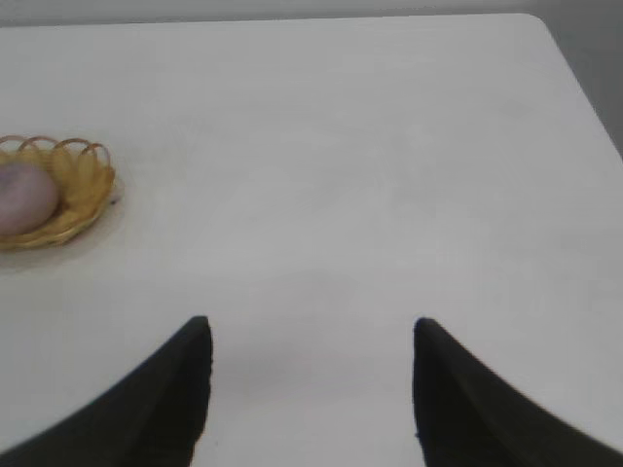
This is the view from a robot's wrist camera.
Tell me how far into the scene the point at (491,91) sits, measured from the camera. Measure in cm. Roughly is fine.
The distance from the camera to the point at (491,91) is 54 cm.
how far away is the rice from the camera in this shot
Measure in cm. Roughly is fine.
No rice in view, so I can't say.
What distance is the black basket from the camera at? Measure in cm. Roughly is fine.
No black basket in view, so I can't say.
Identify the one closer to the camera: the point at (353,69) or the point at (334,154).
Checking the point at (353,69) against the point at (334,154), the one with less depth is the point at (334,154).
